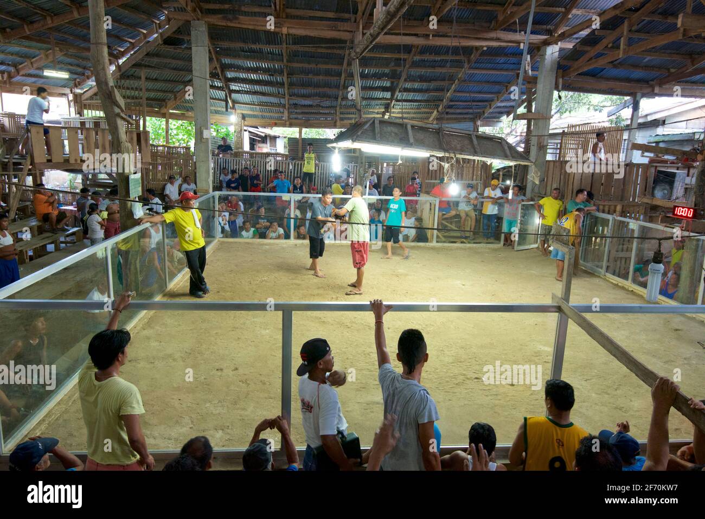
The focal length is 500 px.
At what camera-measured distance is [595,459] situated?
224cm

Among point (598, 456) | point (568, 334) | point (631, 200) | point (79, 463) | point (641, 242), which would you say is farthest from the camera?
point (631, 200)

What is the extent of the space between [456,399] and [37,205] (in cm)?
1073

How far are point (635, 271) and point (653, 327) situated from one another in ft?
7.55

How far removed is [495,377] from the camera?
5.54 m

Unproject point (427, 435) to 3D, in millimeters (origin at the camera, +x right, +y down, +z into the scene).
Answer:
(360, 845, 2410)

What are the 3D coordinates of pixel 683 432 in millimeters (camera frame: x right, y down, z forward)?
(3006, 1571, 4562)

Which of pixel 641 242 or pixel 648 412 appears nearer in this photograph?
pixel 648 412

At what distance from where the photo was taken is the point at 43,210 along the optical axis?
1147 centimetres

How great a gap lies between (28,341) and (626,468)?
13.9 ft

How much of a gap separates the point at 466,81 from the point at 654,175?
8.91 m

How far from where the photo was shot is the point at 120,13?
42.1 ft

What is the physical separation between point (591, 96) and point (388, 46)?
63.1ft

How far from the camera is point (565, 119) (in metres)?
26.8

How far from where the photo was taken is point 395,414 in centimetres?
251

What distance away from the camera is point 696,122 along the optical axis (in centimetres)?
1797

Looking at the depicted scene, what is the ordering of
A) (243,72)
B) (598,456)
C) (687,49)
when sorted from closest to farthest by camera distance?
(598,456), (687,49), (243,72)

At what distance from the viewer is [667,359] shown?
6223mm

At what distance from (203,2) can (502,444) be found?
1226 cm

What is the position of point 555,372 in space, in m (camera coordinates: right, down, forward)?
(1.49, 0.83, 3.68)

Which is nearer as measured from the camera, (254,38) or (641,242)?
(641,242)

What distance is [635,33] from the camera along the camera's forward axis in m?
13.0

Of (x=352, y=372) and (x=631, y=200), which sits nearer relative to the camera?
(x=352, y=372)
